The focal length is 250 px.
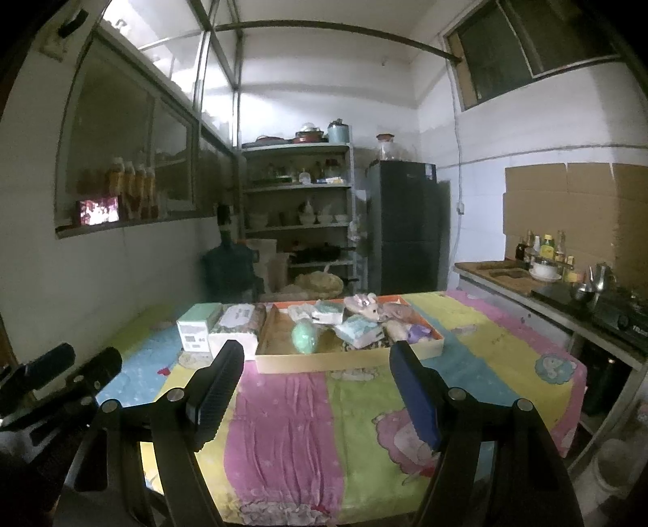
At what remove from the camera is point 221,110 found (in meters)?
1.810

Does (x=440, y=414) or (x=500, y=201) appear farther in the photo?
(x=500, y=201)

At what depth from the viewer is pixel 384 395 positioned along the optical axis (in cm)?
29.1

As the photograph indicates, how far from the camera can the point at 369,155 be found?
2382 millimetres

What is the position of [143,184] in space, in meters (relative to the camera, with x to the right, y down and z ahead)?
(-0.562, -0.294, 0.612)

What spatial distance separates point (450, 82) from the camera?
1.550 m

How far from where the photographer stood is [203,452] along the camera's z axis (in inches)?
7.90

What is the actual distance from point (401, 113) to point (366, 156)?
0.748 metres

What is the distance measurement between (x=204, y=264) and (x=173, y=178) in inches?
18.83

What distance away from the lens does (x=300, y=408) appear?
0.918 feet

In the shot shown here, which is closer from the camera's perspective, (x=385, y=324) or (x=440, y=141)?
(x=385, y=324)

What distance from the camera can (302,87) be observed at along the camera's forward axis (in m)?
2.141

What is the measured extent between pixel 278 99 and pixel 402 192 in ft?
5.429

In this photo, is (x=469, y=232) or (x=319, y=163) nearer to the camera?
(x=469, y=232)

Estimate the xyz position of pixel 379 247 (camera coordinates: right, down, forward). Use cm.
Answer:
(52.6, -25.4, 211.6)

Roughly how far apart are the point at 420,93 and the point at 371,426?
3.113m

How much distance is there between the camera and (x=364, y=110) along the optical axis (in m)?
2.263
